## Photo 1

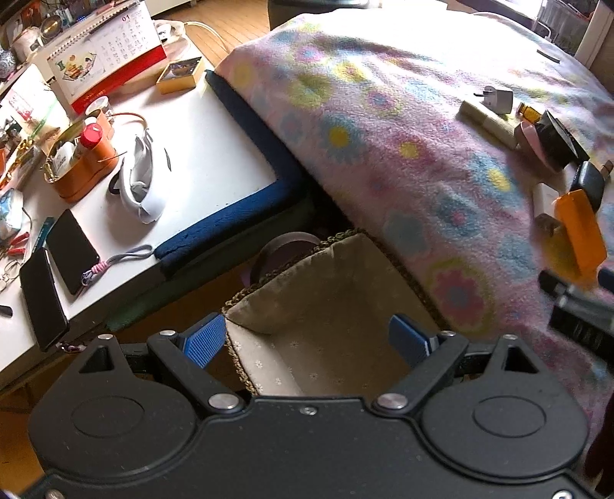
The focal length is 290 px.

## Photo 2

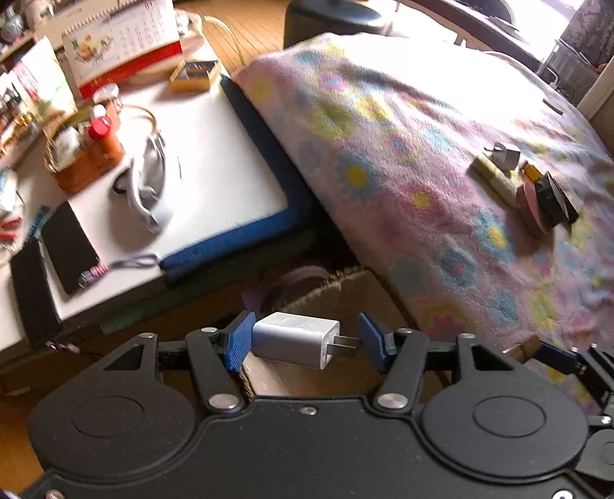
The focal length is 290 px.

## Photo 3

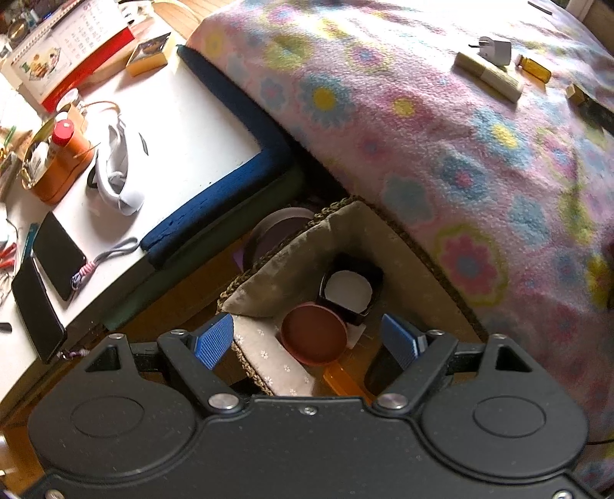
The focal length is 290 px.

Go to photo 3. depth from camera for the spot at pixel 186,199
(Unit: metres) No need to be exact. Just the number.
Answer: 0.32
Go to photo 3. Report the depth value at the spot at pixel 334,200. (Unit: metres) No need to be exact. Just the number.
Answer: 0.36
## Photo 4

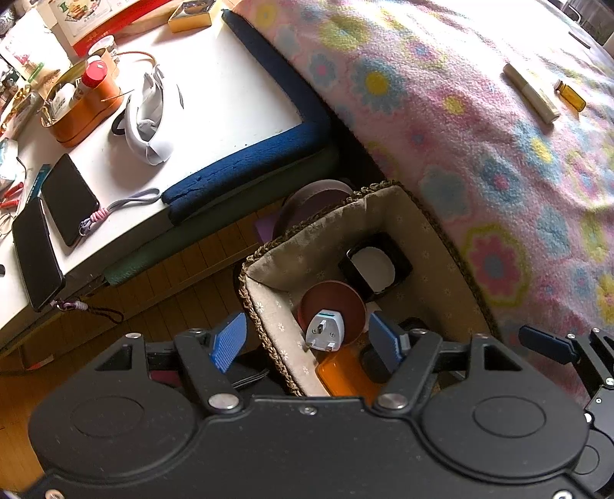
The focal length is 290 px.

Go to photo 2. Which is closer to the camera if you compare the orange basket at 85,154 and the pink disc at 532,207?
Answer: pink disc
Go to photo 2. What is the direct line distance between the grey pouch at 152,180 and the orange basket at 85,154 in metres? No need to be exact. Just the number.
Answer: 0.14
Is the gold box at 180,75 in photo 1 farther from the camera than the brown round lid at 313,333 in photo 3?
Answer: yes
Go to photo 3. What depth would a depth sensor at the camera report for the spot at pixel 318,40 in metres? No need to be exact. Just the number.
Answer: 0.28
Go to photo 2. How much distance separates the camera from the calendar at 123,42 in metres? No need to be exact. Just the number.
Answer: 0.37
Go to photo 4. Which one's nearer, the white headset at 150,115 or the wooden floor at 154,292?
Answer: white headset
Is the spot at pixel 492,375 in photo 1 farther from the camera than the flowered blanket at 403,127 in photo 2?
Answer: no
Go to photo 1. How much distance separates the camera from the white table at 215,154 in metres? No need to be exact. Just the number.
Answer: 0.40
